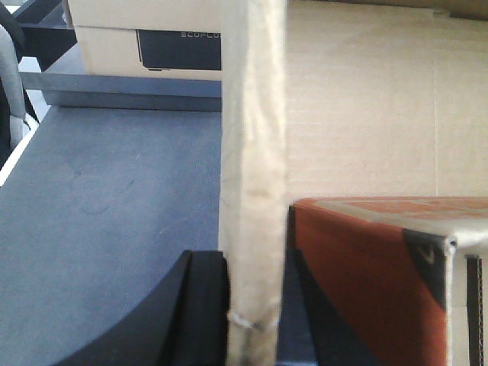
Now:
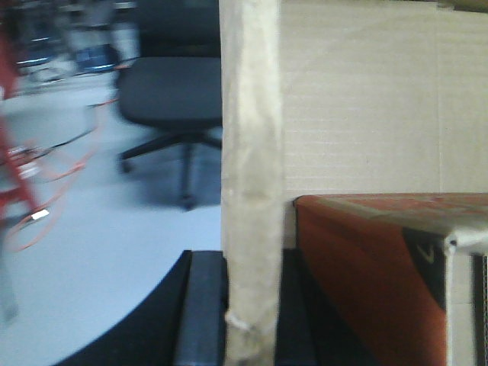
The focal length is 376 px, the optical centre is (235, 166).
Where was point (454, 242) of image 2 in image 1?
[454, 243]
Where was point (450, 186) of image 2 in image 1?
[447, 189]
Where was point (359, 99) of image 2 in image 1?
[358, 102]
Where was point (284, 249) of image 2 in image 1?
[286, 248]
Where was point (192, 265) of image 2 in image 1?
on the gripper
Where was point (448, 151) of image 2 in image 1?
[446, 154]
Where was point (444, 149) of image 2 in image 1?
[441, 152]
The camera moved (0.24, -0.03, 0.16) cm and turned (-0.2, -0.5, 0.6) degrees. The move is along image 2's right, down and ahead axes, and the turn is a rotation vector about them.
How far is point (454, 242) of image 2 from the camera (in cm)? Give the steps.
In image 1: (454, 243)
Lens distortion: small
With the camera's turn undone = (454, 243) rotated by (0.2, 0.5, -0.6) degrees = (459, 240)
Parallax in x = 459 − 454 = 5 px, too small to triangulate
Depth by eye ≈ 11.2 cm
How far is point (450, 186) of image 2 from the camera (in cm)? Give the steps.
In image 1: (447, 189)
Lens distortion: small
With the camera's turn undone = (447, 189) rotated by (0.2, 0.5, -0.6) degrees = (452, 186)
Parallax in x = 452 − 450 = 2 px, too small to triangulate
Depth by eye ≈ 27.5 cm
